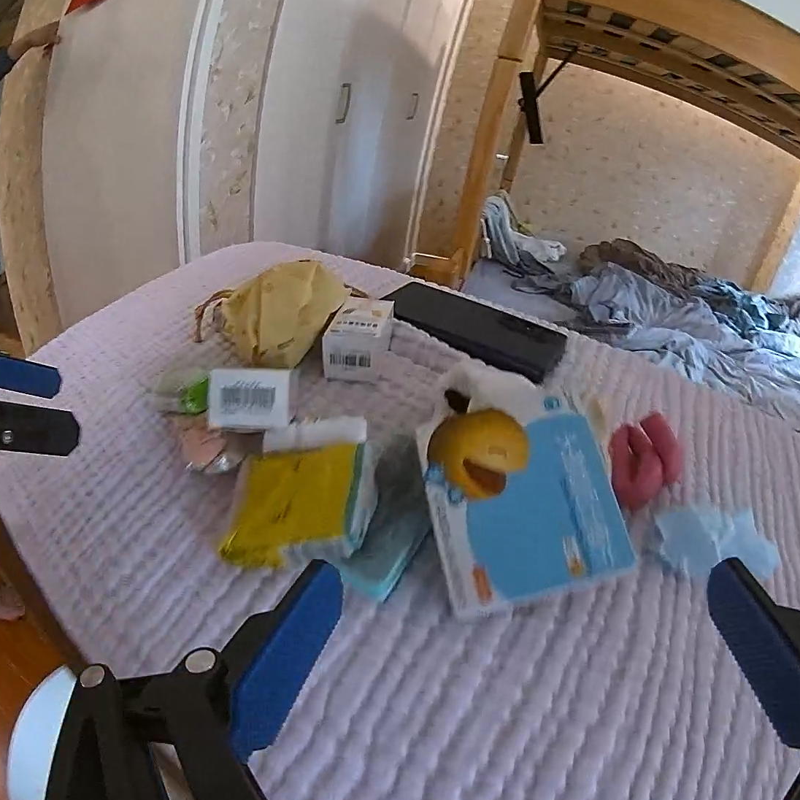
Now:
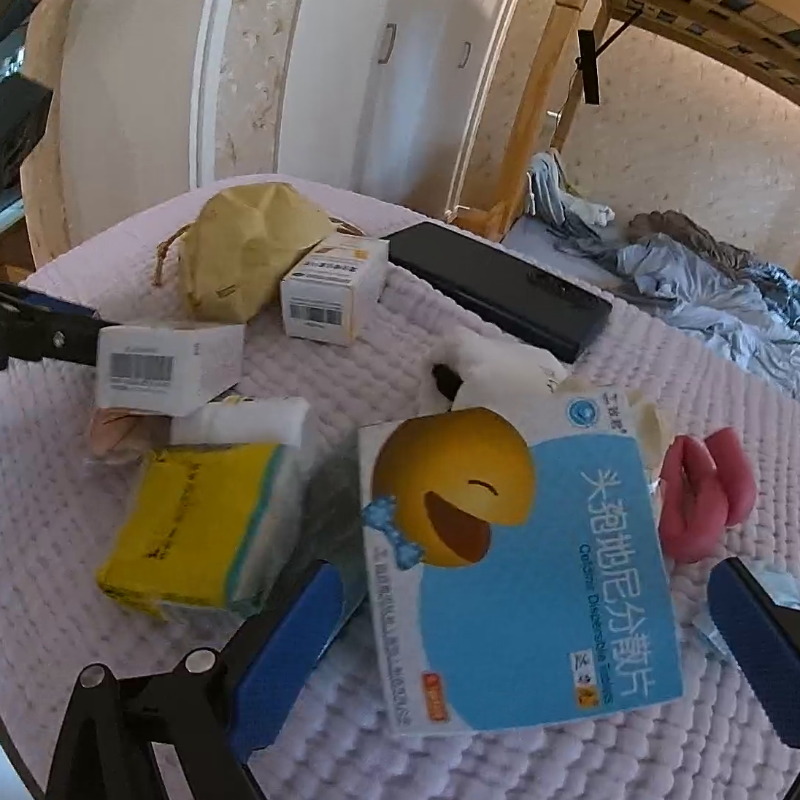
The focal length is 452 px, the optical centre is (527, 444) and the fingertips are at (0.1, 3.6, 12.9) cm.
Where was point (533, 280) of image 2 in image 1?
[503, 323]
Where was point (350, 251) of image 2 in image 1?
[368, 311]
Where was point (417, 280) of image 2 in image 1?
[417, 330]
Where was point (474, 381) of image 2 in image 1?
[479, 395]
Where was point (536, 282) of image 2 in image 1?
[506, 324]
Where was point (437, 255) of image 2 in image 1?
[426, 309]
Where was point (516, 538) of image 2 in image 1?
[521, 478]
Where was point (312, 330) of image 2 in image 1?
[346, 372]
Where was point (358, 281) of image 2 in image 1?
[380, 334]
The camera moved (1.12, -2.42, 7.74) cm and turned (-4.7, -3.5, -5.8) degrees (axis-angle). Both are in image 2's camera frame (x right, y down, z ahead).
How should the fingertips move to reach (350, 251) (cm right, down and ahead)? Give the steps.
In image 1: (368, 311)
Lens distortion: too large to triangulate
Estimated depth ≈ 20.4 cm
Right of the camera ≈ -9.1 cm
Down from the camera ≈ -9.9 cm
From the fingertips = (right, down, depth) − fingertips = (-9.1, -9.9, 20.4) − (0.1, 3.6, 12.9) = (-9.2, -13.5, 7.5) cm
Between the fingers? no
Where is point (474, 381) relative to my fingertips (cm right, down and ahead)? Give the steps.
In image 1: (479, 395)
Lens distortion: small
With the camera's turn undone = (479, 395) rotated by (4.7, 3.5, 5.8) degrees = (513, 354)
Parallax in x = 513 − 474 = 39 px
Pixels from centre = 513 − 527 = -14 px
Depth = (focal length × move right − pixels from centre × move ahead) ÷ parallax = (452 × 1.12 − (-14) × 7.74) ÷ 39 = (506.24 − (-108.36)) ÷ 39 = 614.6 ÷ 39 = 15.8 cm
Right of the camera = (x − centre x) × depth ÷ focal length = (474 − 527) × 15.8 ÷ 452 = -1.9 cm
Down from the camera = (y − centre y) × depth ÷ focal length = (381 − 444) × 15.8 ÷ 452 = -2.2 cm
From the fingertips = (right, down, depth) − fingertips = (-1.9, -2.2, 15.8) − (0.1, 3.6, 12.9) = (-2.0, -5.8, 2.9) cm
Between the fingers? no
